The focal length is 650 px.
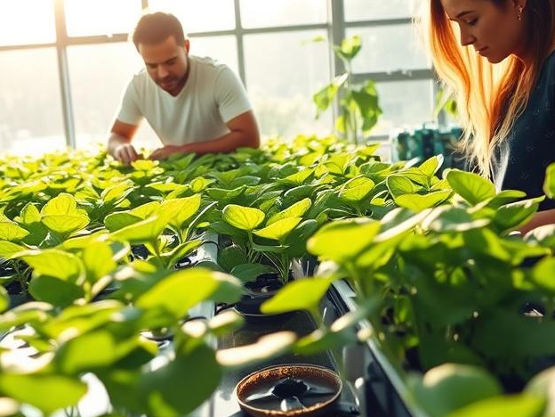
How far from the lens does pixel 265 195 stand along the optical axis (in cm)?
104

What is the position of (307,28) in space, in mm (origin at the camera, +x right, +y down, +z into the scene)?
(296, -1793, 6394)

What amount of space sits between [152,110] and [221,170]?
157cm

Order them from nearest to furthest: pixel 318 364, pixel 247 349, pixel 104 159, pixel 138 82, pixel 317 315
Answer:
pixel 247 349 → pixel 317 315 → pixel 318 364 → pixel 104 159 → pixel 138 82

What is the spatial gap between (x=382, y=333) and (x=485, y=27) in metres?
1.16

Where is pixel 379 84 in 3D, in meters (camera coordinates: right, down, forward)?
(1.03, -1.26, 6.54)

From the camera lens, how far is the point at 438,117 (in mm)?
6629

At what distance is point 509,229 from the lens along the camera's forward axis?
701 mm

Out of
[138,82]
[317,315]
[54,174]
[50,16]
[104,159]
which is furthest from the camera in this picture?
[50,16]

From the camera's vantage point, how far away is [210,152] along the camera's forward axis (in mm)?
2574

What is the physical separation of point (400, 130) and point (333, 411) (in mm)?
5380

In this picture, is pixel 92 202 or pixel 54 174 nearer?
pixel 92 202

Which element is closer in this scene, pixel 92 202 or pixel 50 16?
pixel 92 202

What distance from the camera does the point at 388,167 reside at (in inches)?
53.9

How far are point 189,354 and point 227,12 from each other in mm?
6285

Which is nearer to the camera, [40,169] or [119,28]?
[40,169]

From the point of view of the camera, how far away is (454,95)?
208 centimetres

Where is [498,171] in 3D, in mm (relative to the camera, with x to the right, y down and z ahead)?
(583, -98, 1721)

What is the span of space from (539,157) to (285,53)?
205 inches

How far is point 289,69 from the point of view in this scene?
658 centimetres

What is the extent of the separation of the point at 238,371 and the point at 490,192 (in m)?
0.36

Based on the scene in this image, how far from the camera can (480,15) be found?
59.2 inches

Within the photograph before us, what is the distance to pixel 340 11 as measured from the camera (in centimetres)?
631
